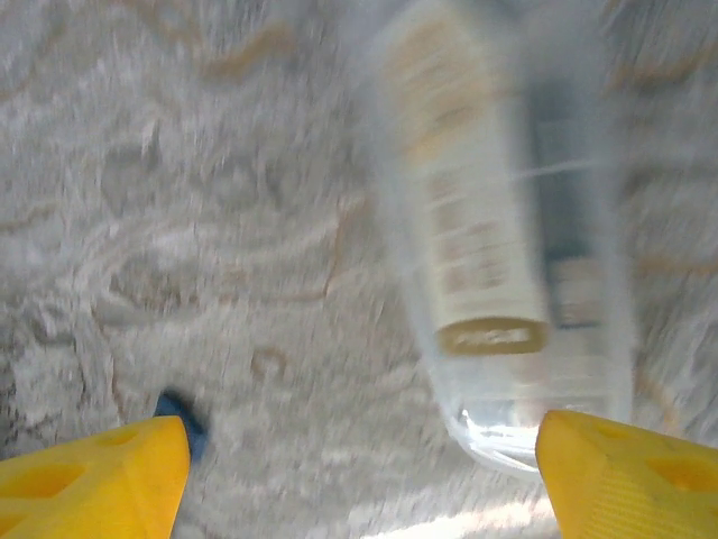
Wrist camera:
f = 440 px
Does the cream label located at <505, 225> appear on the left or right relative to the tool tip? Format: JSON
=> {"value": "right"}
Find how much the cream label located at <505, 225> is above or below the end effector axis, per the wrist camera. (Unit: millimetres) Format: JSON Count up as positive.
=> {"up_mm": 37}
